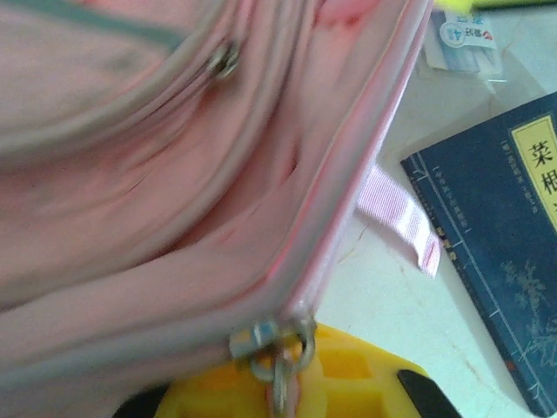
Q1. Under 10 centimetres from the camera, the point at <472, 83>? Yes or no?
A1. no

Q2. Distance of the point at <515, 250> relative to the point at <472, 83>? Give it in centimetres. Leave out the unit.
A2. 13.9

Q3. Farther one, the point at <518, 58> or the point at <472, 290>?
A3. point at <518, 58>

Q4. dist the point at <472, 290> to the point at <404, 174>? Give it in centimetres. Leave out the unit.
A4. 8.8

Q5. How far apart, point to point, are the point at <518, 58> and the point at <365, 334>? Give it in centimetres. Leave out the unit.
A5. 28.3

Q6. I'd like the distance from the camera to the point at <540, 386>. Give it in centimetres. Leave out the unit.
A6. 21.3

